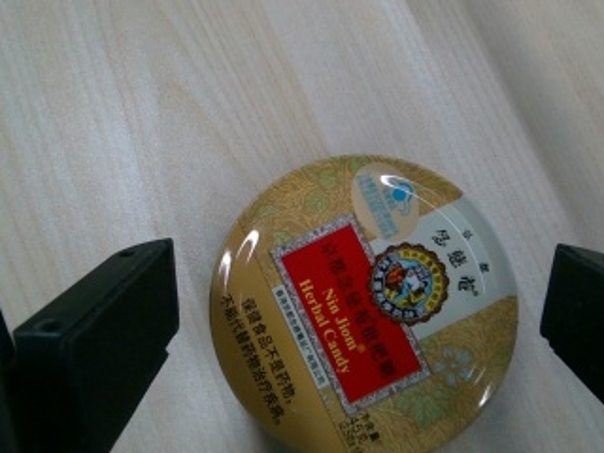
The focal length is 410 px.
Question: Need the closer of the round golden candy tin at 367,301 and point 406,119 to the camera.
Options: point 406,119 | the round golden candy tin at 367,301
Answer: the round golden candy tin at 367,301

